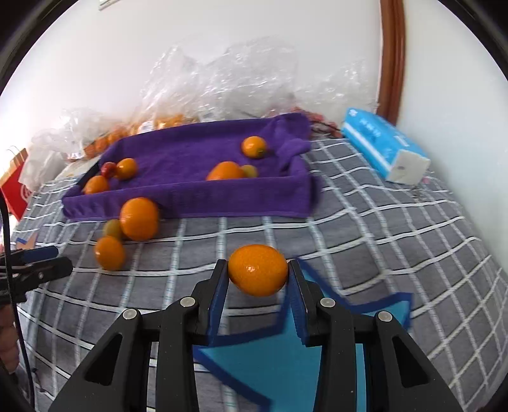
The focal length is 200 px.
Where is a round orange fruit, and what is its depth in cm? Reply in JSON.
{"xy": [256, 268], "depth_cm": 10.1}
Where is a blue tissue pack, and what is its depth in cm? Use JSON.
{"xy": [399, 159], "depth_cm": 19.9}
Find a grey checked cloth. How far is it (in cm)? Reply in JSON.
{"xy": [376, 238], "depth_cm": 15.9}
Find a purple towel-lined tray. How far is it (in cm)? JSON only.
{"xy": [175, 159], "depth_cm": 28.2}
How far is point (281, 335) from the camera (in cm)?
10.6
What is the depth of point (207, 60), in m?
0.356
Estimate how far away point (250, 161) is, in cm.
25.7
